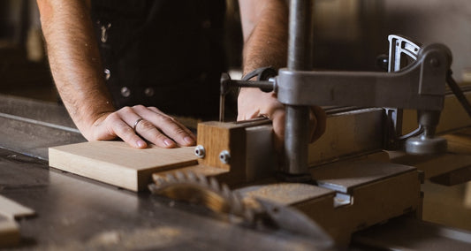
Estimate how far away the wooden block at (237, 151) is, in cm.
143.7
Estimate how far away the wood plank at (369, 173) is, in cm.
147.6
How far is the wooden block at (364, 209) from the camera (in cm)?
145.1
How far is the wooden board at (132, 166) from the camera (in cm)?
149.1
